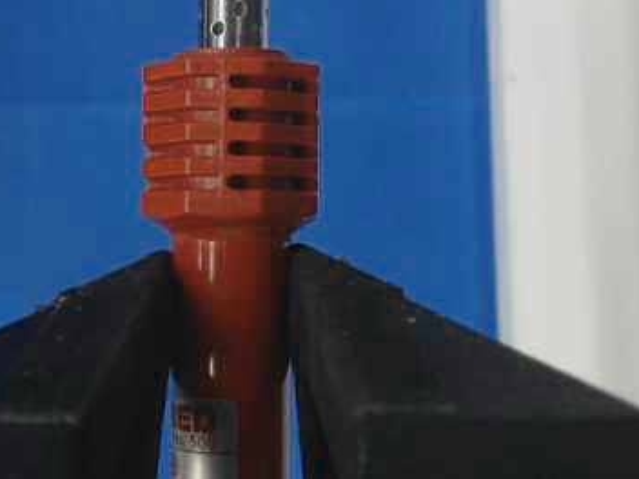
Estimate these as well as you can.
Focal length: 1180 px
Would you say the point at (525, 120) or the soldering iron at (229, 216) is farther from the camera?
Answer:
point at (525, 120)
Find out if the point at (8, 86) is farther than 0.7 meters from the camera
Reply YES or NO.
Answer:
NO
Please verify whether the lens is less than 0.072 meters from the point at (282, 140). Reply YES or NO.
Answer:
NO
